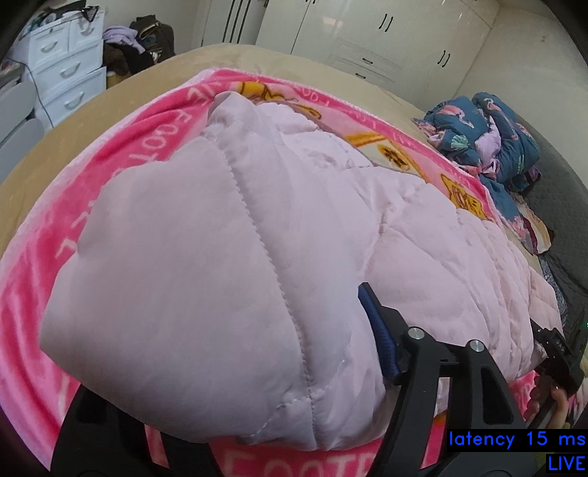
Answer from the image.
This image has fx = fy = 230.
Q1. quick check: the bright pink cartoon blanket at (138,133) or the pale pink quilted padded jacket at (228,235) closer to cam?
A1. The pale pink quilted padded jacket.

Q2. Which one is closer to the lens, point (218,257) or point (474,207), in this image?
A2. Point (218,257).

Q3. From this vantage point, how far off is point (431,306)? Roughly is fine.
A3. 11 cm.

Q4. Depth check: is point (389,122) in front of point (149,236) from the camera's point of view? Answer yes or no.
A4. No.

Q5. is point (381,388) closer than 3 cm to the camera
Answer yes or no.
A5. No.

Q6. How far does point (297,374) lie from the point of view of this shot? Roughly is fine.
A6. 5 cm.

